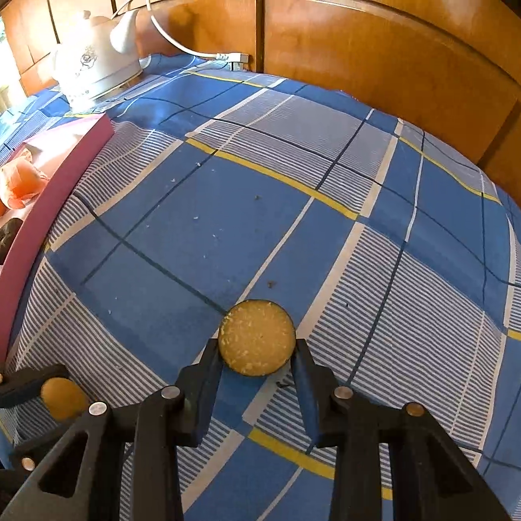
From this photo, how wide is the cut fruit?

1.4 inches

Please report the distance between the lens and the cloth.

6.2 inches

